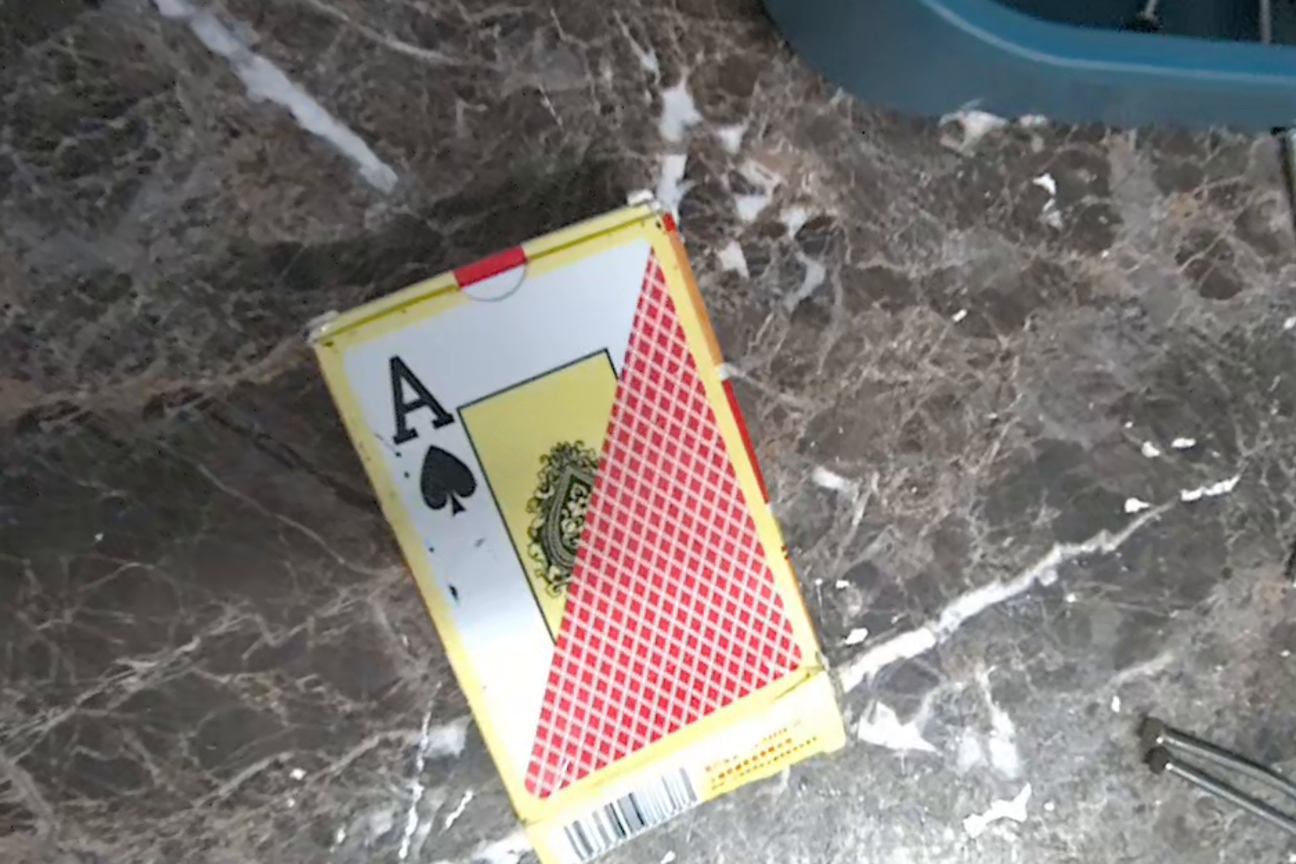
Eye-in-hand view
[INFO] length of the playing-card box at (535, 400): 10.3cm
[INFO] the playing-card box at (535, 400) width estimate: 6.4cm
